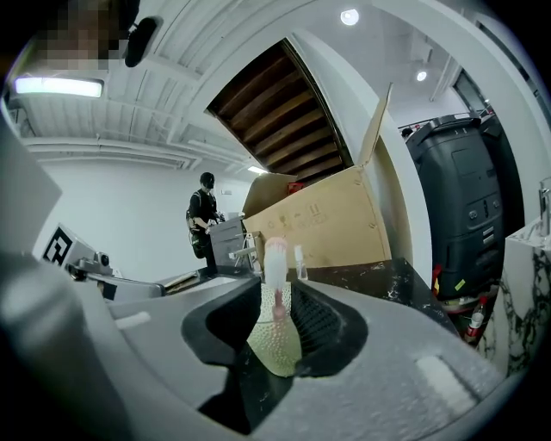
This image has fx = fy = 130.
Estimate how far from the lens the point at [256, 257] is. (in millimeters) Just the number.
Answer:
492
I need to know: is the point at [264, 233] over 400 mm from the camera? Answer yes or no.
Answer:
yes
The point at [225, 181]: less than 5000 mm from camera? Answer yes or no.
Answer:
yes
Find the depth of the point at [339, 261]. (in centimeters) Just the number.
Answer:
36.9
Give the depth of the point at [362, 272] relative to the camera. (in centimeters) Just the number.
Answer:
28.6
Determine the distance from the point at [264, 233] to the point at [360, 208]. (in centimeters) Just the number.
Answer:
35.1
